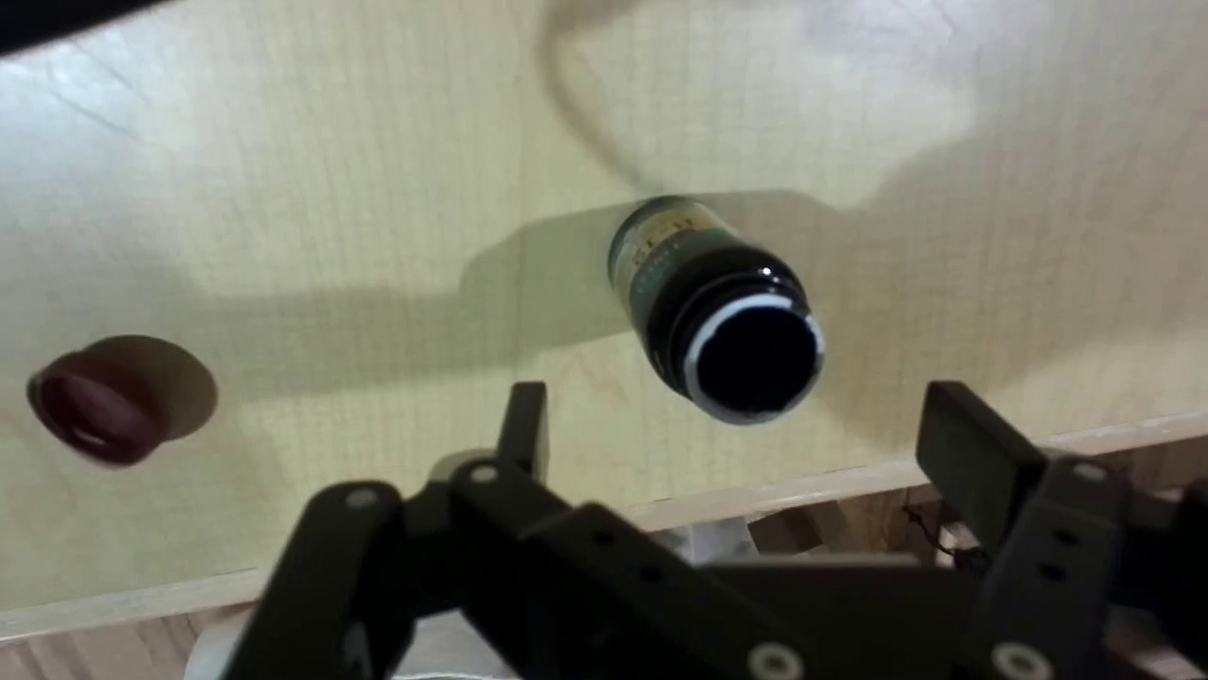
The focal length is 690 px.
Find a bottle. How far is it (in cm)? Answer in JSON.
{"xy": [674, 260], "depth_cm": 20.1}
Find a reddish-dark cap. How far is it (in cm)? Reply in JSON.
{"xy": [99, 411], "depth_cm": 22.4}
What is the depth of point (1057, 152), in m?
0.26
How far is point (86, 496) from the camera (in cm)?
25.3
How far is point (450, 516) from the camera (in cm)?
11.1
